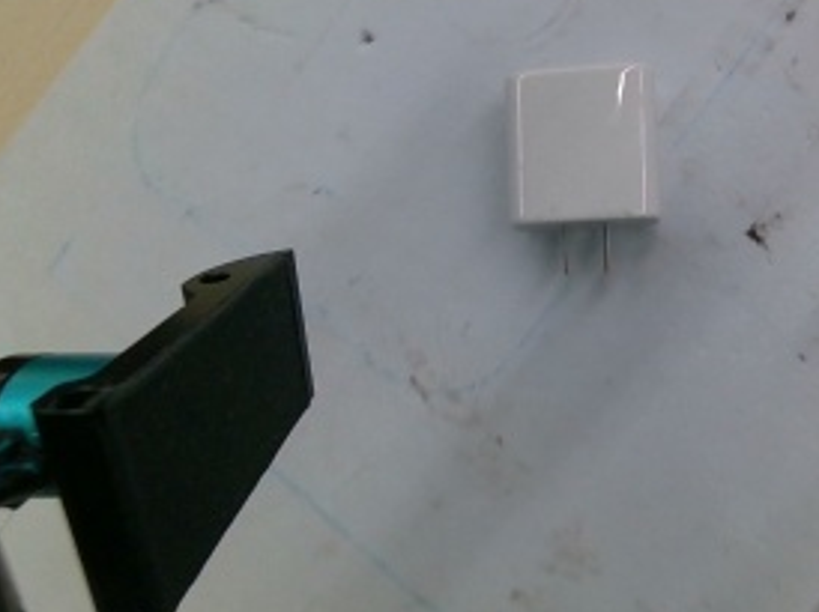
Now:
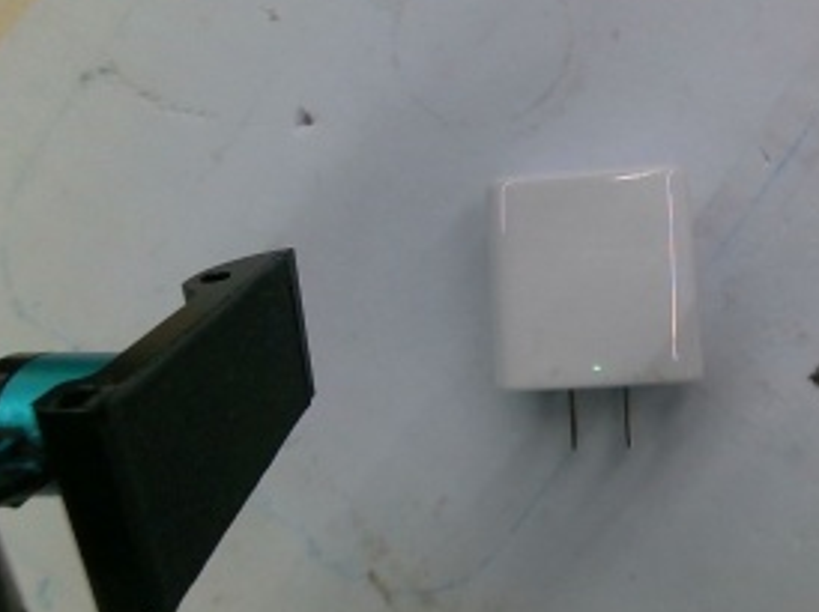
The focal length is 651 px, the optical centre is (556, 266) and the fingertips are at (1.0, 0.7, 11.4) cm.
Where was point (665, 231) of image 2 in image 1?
[635, 109]
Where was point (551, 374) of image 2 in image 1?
[550, 211]
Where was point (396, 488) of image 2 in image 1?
[432, 313]
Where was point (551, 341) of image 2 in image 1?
[550, 186]
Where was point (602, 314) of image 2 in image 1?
[588, 168]
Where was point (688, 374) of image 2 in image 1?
[650, 212]
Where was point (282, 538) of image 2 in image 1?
[345, 352]
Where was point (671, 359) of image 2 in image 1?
[636, 202]
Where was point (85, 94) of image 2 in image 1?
[197, 18]
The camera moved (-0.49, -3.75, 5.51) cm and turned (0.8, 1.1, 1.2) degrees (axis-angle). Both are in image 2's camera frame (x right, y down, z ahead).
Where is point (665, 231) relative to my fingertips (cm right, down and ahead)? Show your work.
Match in image 1: (635, 109)
Lens distortion: small
Without the rotation = (635, 109) rotated by (-0.8, -1.1, -1.2) degrees = (619, 117)
Disparity in y = 117 - 231 = -114 px
Pixels from centre = 117 - 266 = -149 px
Depth = (focal length * move down - pixels from centre * move ahead) / disparity = (651 * (-3.75) - (-149) * 5.51) / (-114) = (-2441.25 - (-820.99)) / (-114) = -1620.26 / (-114) = 14.2 cm
Right of the camera = (x - centre x) * depth / focal length = (665 - 556) * 14.2 / 651 = 2.4 cm
Down from the camera = (y - centre y) * depth / focal length = (231 - 266) * 14.2 / 651 = -0.8 cm
From the fingertips = (right, down, depth) - fingertips = (2.4, -0.8, 14.2) - (1.0, 0.7, 11.4) = (1.4, -1.5, 2.8) cm
Would closing now pinch that exact spot? no
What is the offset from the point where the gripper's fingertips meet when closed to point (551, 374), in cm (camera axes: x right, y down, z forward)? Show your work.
Match in image 1: (550, 211)
Lens distortion: small
Without the rotation = (550, 211) rotated by (-0.8, -1.1, -1.2) degrees = (536, 220)
Disparity in y = 220 - 374 = -154 px
Pixels from centre = 220 - 266 = -46 px
Depth = (focal length * move down - pixels from centre * move ahead) / disparity = (651 * (-3.75) - (-46) * 5.51) / (-154) = (-2441.25 - (-253.46)) / (-154) = -2187.79 / (-154) = 14.2 cm
Right of the camera = (x - centre x) * depth / focal length = (551 - 556) * 14.2 / 651 = -0.1 cm
Down from the camera = (y - centre y) * depth / focal length = (374 - 266) * 14.2 / 651 = 2.4 cm
From the fingertips = (right, down, depth) - fingertips = (-0.1, 2.4, 14.2) - (1.0, 0.7, 11.4) = (-1.1, 1.7, 2.8) cm
Would closing now pinch that exact spot? no
